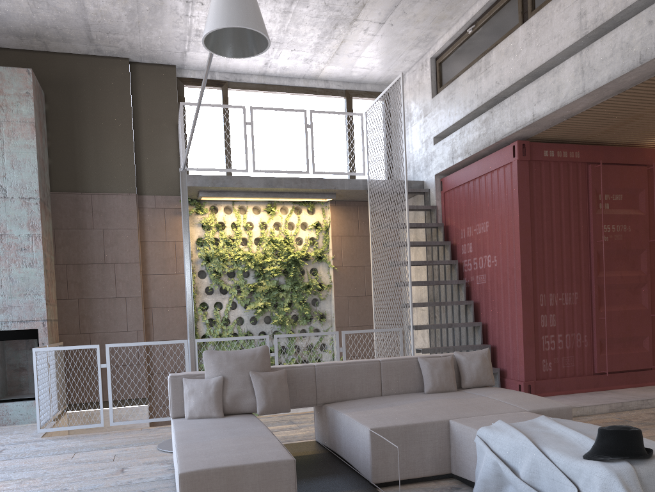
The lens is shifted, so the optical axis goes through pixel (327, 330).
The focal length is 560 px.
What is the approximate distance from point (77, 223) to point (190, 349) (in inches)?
149

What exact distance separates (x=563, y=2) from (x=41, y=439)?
7170mm

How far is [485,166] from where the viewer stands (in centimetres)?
735

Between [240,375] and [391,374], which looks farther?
[391,374]

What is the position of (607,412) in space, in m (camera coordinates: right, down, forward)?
(3.10, 0.91, 6.22)

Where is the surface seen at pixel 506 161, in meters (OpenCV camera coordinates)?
(2.21, -2.07, 6.90)

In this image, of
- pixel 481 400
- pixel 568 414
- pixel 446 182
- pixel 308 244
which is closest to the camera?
pixel 568 414

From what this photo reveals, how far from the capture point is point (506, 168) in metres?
6.96

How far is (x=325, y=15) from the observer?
24.0 feet

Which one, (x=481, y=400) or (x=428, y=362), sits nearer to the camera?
(x=481, y=400)

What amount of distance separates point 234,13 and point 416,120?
599 centimetres

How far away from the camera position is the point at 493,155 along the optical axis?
7.16 meters

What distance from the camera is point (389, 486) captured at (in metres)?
3.97

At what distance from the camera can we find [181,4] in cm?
691

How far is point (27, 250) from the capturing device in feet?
23.6

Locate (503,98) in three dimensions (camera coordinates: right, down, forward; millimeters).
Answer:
(2185, -2886, 6980)

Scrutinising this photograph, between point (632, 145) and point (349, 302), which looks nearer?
point (632, 145)

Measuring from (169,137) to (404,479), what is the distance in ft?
22.2

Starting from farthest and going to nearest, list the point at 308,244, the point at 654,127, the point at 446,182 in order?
the point at 308,244
the point at 446,182
the point at 654,127

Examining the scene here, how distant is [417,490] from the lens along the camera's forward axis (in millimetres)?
3859

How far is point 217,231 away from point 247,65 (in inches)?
102

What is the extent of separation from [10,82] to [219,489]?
21.7 feet

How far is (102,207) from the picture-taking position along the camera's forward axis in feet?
26.8
